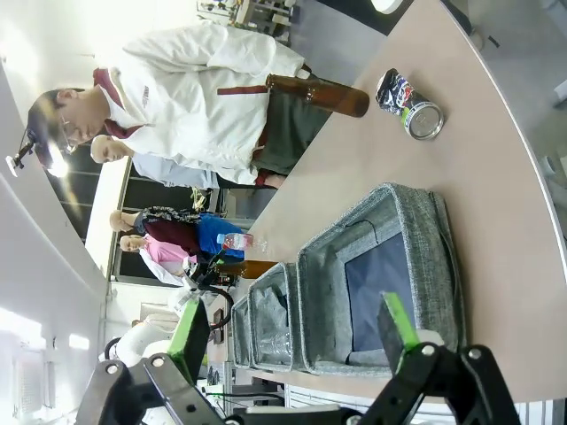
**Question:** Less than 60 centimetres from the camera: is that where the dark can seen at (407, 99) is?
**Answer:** yes

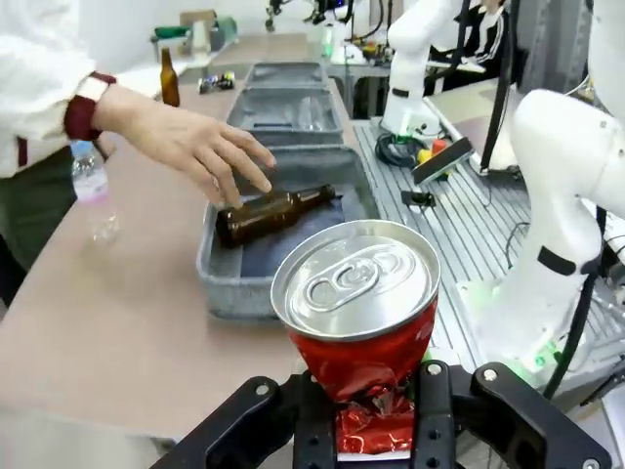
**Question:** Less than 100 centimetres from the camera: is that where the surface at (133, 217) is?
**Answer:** yes

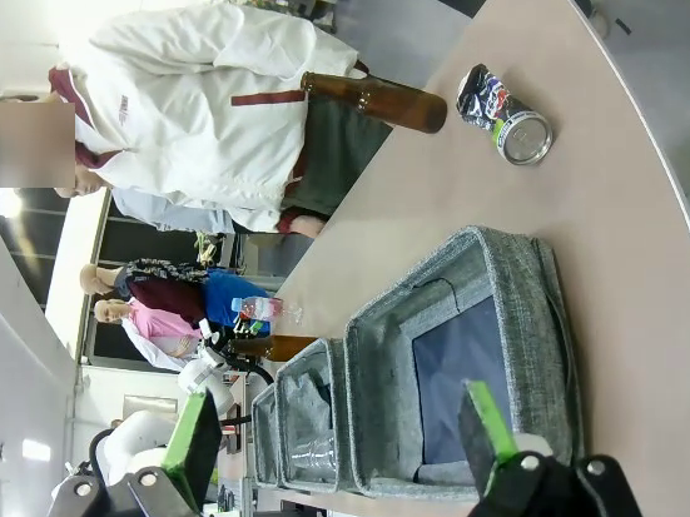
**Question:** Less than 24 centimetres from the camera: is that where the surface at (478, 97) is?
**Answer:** no

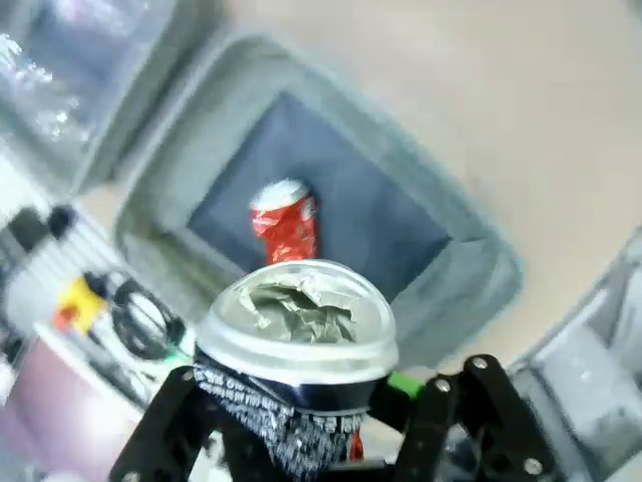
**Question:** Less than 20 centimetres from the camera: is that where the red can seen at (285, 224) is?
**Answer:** no

